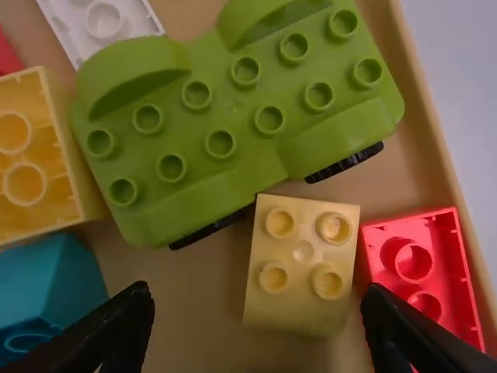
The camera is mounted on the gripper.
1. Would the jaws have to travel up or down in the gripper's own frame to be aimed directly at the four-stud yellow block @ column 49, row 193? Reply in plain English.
Move up.
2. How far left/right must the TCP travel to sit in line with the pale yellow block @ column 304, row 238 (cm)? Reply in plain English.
About 1.5 centimetres to the right.
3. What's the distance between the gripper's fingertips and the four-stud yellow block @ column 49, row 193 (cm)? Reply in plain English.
It measures 7.1 centimetres.
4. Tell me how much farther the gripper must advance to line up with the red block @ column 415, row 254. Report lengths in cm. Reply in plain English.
Estimated 1.2 centimetres.
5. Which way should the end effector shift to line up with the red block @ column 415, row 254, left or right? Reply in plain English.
The answer is right.
